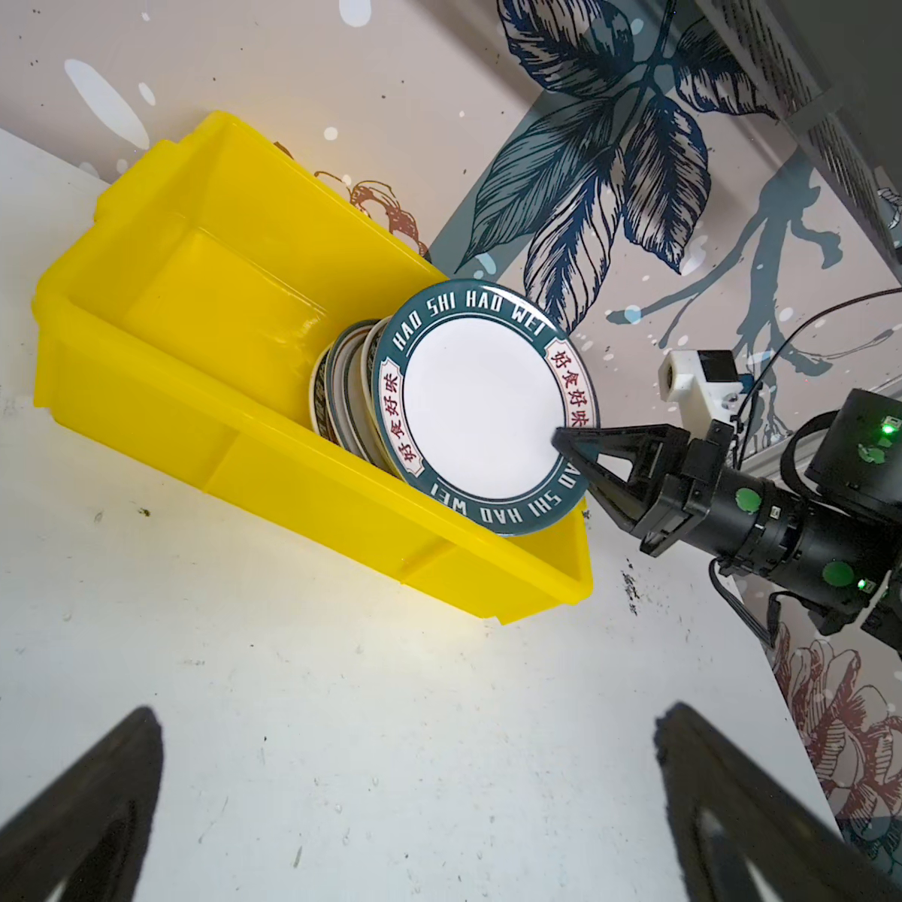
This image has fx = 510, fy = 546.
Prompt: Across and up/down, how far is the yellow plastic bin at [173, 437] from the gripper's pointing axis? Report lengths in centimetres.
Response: To line the gripper up with the yellow plastic bin at [173, 437] in its own frame, it should move 12.9 centimetres to the left and 3.8 centimetres down.

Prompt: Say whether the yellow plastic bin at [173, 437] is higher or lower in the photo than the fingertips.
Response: In the photo, the yellow plastic bin at [173, 437] appears higher than the fingertips.

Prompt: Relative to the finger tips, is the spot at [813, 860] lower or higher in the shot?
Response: In the shot, the spot at [813, 860] appears lower than the finger tips.

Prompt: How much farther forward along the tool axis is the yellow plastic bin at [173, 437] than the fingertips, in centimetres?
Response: Still 19.5 centimetres.

